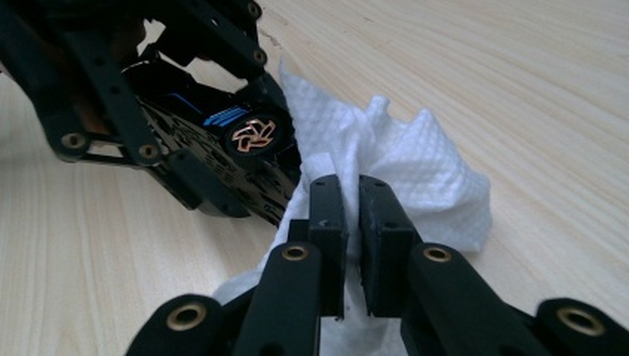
| the spot at (340, 249) depth from viewpoint | 7 cm |
| farthest of the crumpled white wipe at (416, 165) and the spot at (134, 203) | the spot at (134, 203) |
| farthest of the spot at (413, 83) and the car at (224, 141) | the spot at (413, 83) |
| farther from viewpoint the spot at (600, 181) vs the spot at (448, 74) | the spot at (448, 74) |
| camera-to-spot at (153, 294) distance | 16 cm |
| depth to the spot at (628, 106) | 18 cm |
